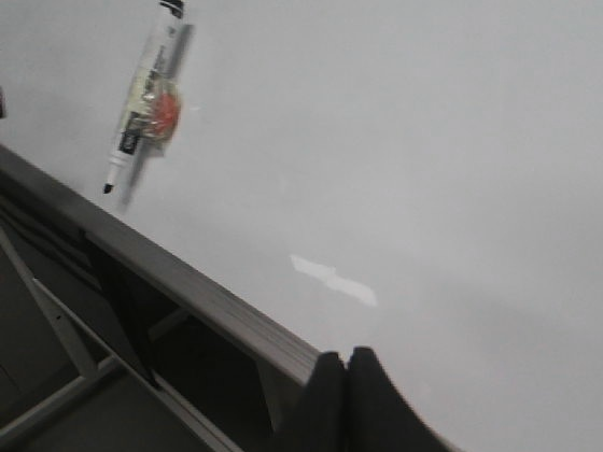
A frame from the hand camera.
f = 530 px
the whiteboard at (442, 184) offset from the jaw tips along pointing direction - 15 centimetres.
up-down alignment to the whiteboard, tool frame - 1 centimetre up.
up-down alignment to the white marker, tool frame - 7 centimetres up.
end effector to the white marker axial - 29 centimetres.
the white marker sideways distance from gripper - 12 centimetres to the left.
